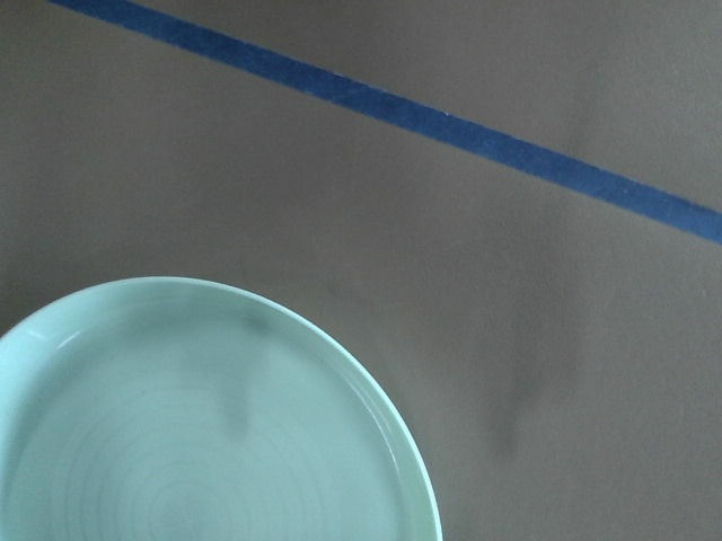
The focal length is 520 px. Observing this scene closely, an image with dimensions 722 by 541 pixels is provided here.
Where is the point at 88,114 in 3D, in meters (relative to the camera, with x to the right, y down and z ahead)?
(-0.103, -0.060, 0.197)

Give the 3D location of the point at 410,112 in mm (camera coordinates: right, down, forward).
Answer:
(17, -57, 186)

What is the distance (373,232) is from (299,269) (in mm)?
30

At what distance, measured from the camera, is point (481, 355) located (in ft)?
0.59

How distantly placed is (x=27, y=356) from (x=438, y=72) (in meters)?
0.18

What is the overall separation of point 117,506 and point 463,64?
0.676ft

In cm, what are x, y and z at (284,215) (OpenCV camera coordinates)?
(-2.8, -2.1, 19.0)

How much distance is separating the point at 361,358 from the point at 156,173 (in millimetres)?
102

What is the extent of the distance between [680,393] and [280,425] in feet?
0.45

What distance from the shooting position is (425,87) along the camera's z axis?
0.18m

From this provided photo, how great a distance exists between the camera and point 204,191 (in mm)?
194

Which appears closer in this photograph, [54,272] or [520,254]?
[520,254]

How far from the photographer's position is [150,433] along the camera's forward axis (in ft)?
0.64

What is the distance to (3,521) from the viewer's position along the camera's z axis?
0.649ft

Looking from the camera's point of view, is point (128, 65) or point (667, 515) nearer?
point (667, 515)

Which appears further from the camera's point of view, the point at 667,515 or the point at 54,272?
the point at 54,272

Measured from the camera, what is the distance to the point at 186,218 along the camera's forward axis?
0.20m

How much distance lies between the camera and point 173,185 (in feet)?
0.64

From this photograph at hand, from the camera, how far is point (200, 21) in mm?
197

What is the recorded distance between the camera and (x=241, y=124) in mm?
192
